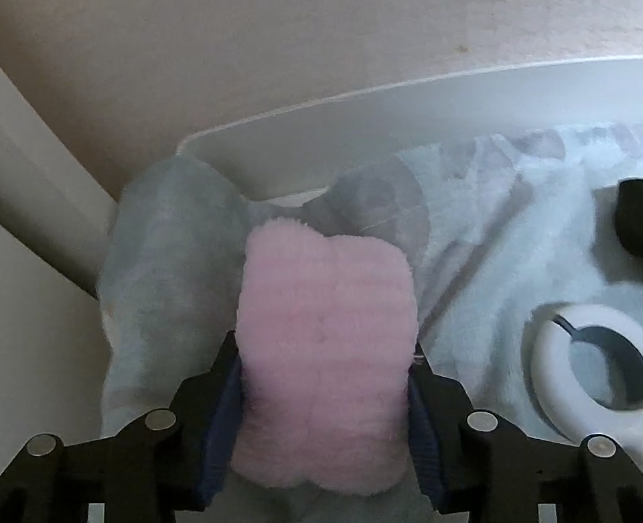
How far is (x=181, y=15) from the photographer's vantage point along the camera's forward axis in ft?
0.42

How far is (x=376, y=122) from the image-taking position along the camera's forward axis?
0.548 feet

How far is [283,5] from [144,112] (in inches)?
3.06

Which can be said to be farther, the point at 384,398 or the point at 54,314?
the point at 54,314

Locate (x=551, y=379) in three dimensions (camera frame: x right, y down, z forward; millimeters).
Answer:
(67, 34, 103)

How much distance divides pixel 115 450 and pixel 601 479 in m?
0.09

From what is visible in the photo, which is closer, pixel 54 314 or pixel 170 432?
pixel 170 432

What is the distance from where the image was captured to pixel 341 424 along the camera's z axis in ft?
0.31

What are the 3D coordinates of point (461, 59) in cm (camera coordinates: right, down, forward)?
(5.6, -8.0, 14.4)

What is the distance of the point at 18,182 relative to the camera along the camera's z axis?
0.480 feet

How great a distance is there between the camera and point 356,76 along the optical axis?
152 millimetres

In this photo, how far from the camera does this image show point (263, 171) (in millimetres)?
187

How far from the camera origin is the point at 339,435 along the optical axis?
0.311 feet

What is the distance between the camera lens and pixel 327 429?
9.5 cm

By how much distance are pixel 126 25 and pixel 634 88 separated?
223mm

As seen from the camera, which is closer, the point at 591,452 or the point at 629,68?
the point at 591,452

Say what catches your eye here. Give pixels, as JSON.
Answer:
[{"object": "white clamp", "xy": [610, 377]}]

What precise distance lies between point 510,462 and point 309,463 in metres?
0.06
